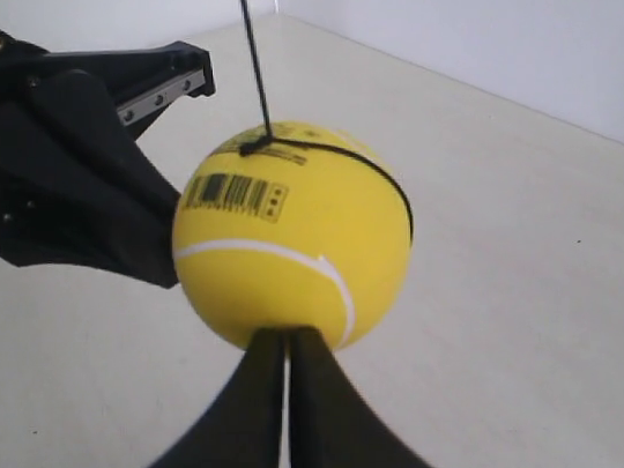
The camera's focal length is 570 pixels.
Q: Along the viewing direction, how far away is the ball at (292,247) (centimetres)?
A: 11.1
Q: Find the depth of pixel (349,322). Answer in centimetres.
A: 11.8
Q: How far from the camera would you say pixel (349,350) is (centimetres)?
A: 35.2
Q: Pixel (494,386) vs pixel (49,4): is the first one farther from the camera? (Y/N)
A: N.
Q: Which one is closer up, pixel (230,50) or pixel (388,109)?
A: pixel (388,109)
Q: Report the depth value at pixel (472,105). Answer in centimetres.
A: 59.9
